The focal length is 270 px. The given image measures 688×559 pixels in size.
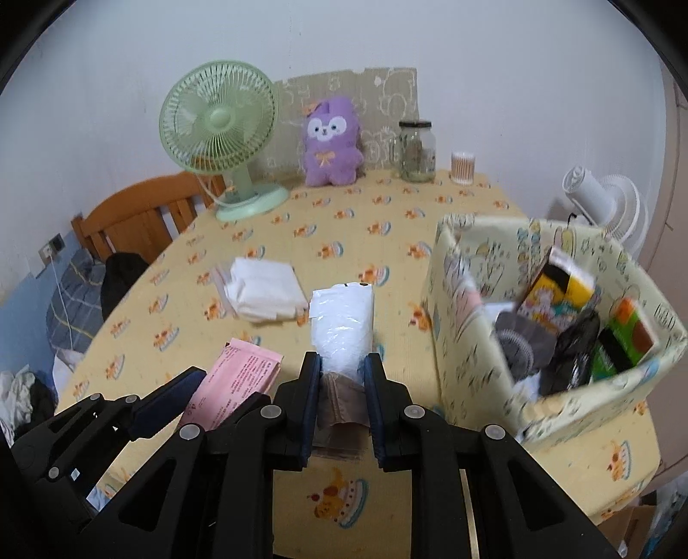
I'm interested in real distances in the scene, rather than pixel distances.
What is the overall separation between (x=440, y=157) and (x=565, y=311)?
22.57 inches

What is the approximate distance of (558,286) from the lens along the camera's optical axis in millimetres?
154

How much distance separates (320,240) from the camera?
381 mm

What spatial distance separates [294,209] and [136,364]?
38.4 cm

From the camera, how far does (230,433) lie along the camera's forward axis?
0.072 m

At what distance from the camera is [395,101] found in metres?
0.507

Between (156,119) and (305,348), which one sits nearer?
(305,348)

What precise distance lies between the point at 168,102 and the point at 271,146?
0.358 meters

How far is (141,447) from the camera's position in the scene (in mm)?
159

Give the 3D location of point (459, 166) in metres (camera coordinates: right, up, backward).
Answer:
(0.258, 0.284, -0.496)

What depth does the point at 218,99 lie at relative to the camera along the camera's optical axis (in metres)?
0.312

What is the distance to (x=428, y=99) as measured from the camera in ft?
1.612

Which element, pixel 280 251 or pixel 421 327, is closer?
pixel 421 327

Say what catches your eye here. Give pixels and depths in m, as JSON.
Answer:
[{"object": "white folded cloth", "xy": [264, 293], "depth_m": 0.242}, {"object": "white plastic pack", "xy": [341, 326], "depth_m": 0.130}, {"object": "fabric box", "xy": [468, 344], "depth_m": 0.116}]

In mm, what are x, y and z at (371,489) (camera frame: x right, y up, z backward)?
(19, -126, -137)

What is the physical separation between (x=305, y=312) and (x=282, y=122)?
1.843 feet

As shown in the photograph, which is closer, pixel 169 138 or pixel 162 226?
pixel 169 138

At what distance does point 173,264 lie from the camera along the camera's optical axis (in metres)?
0.397
